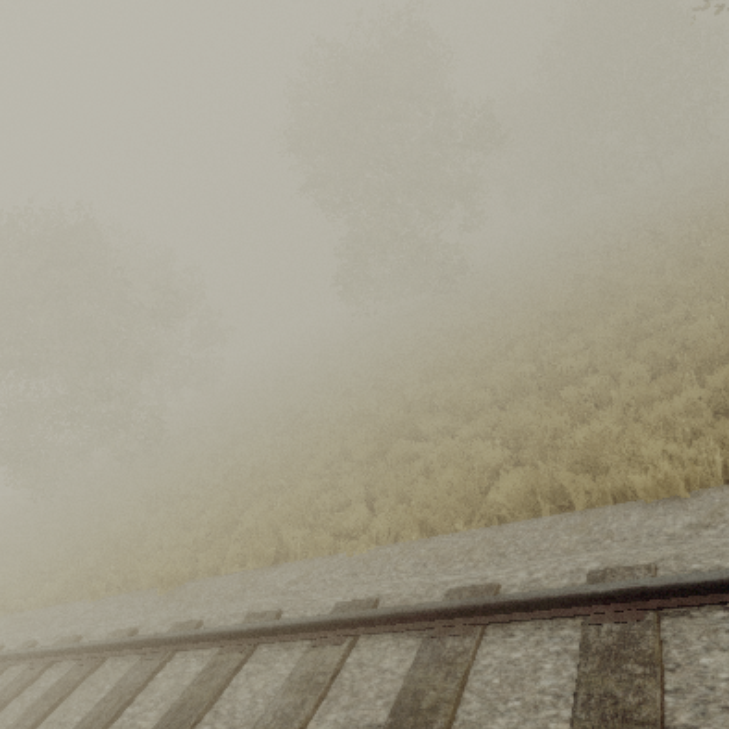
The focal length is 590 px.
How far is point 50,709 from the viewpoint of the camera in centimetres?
739

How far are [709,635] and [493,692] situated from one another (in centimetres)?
156

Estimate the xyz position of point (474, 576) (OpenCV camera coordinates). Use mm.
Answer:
(1102, 2112, 6091)

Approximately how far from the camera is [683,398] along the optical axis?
26.8 feet

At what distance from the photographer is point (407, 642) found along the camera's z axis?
5.53 meters

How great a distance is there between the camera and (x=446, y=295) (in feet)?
108

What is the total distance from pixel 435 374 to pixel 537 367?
338 cm

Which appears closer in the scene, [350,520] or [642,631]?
[642,631]

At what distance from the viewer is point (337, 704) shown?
5.20 metres

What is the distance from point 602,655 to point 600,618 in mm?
368

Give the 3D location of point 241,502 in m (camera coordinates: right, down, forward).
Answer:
(-2.76, 3.05, 13.41)

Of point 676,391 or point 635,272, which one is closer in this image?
point 676,391

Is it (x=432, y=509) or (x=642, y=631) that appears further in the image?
(x=432, y=509)

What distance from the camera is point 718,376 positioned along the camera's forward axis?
8242 mm

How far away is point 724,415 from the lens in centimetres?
827

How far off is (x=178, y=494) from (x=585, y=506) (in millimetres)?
12603

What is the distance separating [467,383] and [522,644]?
9612 millimetres

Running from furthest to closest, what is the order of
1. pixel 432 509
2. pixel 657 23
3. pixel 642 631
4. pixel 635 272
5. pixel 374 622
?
pixel 657 23
pixel 635 272
pixel 432 509
pixel 374 622
pixel 642 631

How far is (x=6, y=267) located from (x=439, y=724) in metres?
26.4

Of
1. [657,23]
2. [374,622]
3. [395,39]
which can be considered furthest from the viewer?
[657,23]

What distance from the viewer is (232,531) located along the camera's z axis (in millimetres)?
12068
